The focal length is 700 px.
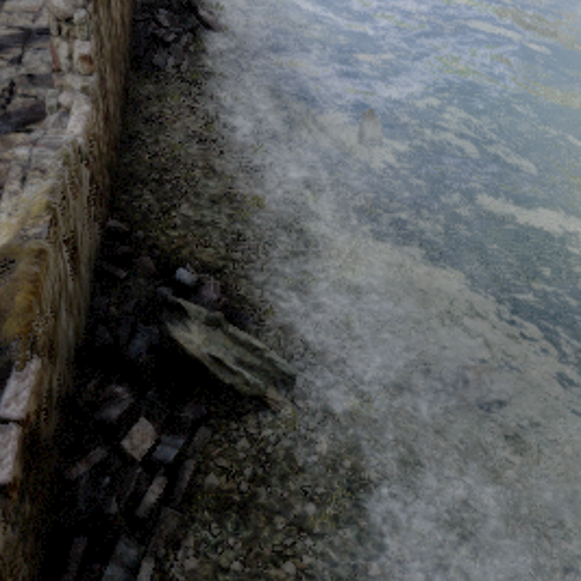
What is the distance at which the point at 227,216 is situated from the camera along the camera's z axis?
1580 cm

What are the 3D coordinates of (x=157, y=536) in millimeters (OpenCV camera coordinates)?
(-1664, 3193, 9028)

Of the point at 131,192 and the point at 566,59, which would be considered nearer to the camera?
the point at 131,192

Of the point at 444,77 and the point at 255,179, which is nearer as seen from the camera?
the point at 255,179

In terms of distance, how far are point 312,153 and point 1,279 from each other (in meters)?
12.8

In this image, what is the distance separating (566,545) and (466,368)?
11.8 ft

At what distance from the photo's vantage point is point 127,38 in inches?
742

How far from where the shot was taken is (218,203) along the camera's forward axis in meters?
16.1

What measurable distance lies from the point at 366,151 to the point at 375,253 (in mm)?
5235

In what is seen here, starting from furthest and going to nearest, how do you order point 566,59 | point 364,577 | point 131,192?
point 566,59
point 131,192
point 364,577

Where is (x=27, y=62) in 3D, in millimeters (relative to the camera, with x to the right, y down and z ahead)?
(-5002, -4376, 14497)

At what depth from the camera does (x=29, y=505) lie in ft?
24.4

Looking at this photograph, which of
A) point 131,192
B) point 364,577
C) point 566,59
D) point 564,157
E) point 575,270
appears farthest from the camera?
point 566,59

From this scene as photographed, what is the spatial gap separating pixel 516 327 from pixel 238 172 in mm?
7656

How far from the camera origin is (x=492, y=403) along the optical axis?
12700mm

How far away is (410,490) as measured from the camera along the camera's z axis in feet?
35.3

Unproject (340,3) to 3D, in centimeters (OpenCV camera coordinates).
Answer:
(230, -1206, 3024)

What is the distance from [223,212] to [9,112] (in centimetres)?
466

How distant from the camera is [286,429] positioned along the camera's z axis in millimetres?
11170

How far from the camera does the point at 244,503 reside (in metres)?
9.89

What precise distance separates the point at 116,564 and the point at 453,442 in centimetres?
596

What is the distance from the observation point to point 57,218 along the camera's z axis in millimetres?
8750

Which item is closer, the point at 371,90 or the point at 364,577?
the point at 364,577
